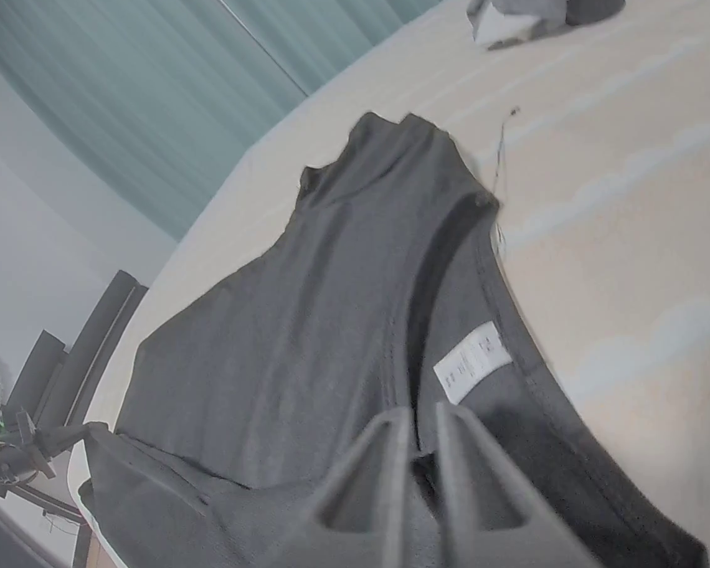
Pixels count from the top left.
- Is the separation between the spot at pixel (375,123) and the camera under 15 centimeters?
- No
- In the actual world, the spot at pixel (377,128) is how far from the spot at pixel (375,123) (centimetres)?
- I get 2 centimeters.
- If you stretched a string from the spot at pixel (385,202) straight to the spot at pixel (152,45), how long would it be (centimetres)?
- Best guess: 196 centimeters.
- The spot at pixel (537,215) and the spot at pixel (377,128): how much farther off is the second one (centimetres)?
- 20 centimeters more distance.
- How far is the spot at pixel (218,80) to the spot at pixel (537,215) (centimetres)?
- roughly 187 centimeters
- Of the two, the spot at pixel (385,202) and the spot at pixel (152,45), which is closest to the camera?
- The nearer one is the spot at pixel (385,202).
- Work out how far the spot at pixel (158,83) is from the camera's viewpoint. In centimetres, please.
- 150 centimeters.
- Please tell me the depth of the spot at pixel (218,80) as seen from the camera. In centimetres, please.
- 147 centimeters, roughly.
